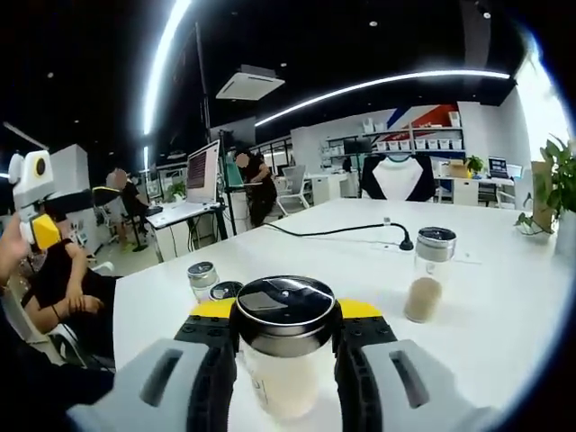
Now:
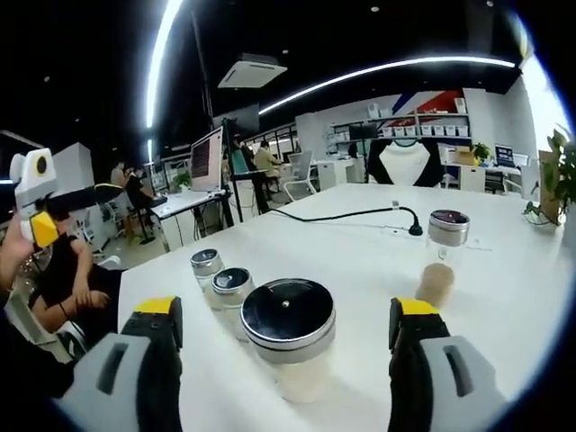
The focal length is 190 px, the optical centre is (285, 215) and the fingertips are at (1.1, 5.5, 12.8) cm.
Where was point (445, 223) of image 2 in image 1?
[432, 241]
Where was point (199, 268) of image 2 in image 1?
[195, 280]
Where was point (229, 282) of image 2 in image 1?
[224, 294]
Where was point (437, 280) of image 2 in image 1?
[425, 294]
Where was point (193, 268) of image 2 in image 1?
[190, 280]
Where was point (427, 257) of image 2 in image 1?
[416, 272]
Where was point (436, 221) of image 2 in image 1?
[424, 239]
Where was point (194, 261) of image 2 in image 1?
[191, 273]
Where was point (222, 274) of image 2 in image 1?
[218, 287]
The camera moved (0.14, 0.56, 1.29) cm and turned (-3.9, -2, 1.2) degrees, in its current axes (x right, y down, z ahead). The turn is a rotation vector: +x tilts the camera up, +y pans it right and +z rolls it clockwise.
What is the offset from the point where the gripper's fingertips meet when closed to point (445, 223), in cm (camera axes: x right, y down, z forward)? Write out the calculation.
Match in image 1: (432, 241)
Lens distortion: too large to triangulate
Depth by eye ≈ 14.6 cm
Right of the camera ≈ 16.9 cm
Down from the camera ≈ 0.9 cm
Offset = (right, down, depth) - fingertips = (16.9, 0.9, 14.6) - (1.1, 5.5, 12.8) = (15.8, -4.6, 1.8) cm
Between the fingers? no
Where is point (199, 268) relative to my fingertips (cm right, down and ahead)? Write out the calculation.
Match in image 1: (195, 280)
Lens distortion: too large to triangulate
Depth by eye ≈ 23.1 cm
Right of the camera ≈ -11.7 cm
Down from the camera ≈ 7.3 cm
Offset = (right, down, depth) - fingertips = (-11.7, 7.3, 23.1) - (1.1, 5.5, 12.8) = (-12.8, 1.8, 10.3) cm
Between the fingers? no
